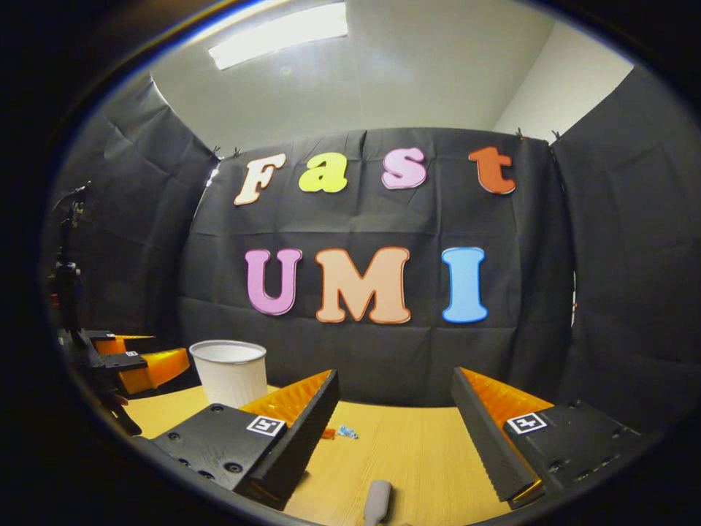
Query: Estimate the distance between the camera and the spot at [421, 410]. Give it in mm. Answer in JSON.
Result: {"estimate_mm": 605}
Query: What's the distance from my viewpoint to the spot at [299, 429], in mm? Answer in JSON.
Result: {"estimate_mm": 80}
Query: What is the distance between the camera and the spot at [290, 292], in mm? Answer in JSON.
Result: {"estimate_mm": 932}
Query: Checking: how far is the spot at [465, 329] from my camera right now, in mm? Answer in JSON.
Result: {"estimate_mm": 732}
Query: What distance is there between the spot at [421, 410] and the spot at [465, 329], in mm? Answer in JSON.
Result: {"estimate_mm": 365}
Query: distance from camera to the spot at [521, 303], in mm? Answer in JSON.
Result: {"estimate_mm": 691}
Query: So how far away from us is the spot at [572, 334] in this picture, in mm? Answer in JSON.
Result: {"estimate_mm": 578}
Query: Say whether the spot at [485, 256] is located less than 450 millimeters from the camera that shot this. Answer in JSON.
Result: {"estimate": false}
